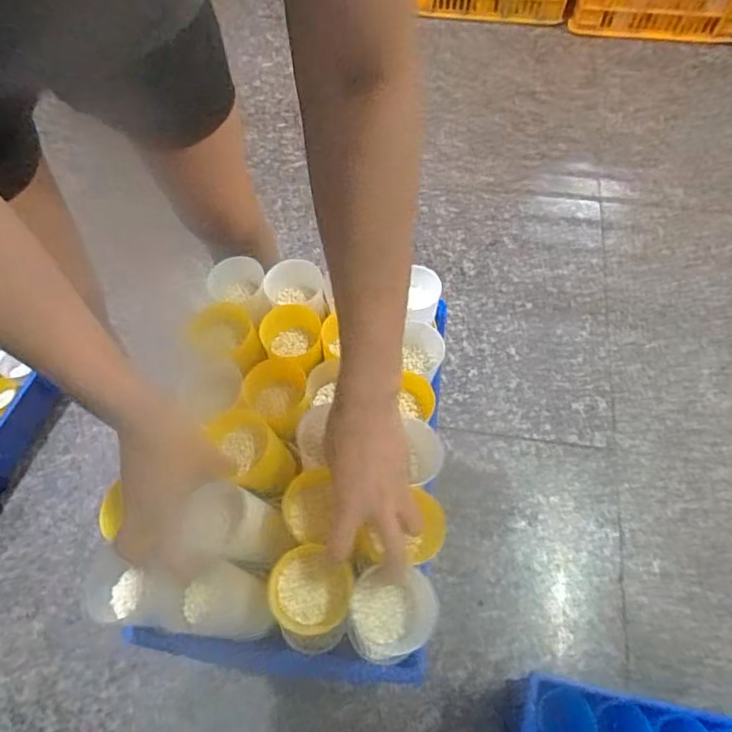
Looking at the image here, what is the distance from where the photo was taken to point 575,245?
119.3 centimetres

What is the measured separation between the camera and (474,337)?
42.21 inches

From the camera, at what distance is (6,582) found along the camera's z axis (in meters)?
0.91

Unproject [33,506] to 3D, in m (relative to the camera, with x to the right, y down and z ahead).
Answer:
(-0.575, 0.243, 0.960)

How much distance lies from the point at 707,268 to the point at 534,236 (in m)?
0.37

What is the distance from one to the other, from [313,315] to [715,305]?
92.2cm

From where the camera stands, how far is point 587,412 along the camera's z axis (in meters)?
1.02

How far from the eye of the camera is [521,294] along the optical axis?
113.2cm

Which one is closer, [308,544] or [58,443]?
[308,544]

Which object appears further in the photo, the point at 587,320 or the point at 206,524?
the point at 587,320

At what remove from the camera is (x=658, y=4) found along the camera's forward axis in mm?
1501

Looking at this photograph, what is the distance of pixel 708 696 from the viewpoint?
0.85 metres

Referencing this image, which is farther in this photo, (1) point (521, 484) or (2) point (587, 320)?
(2) point (587, 320)

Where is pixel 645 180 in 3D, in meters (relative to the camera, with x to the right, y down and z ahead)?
(0.652, -0.432, 1.292)

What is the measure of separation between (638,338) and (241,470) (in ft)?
2.91

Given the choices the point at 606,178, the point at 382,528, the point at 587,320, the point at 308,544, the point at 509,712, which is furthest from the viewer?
the point at 606,178

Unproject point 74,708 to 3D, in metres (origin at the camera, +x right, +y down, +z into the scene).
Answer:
(-0.436, 0.512, 0.830)

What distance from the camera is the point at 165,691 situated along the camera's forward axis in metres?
0.84

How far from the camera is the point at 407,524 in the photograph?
0.43 m

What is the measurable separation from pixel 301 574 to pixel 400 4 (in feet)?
1.32

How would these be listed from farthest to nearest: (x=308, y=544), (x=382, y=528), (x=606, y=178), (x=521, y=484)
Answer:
(x=606, y=178) → (x=521, y=484) → (x=308, y=544) → (x=382, y=528)

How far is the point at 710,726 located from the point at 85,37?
0.95 meters

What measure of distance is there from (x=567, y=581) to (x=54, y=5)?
97.1 centimetres
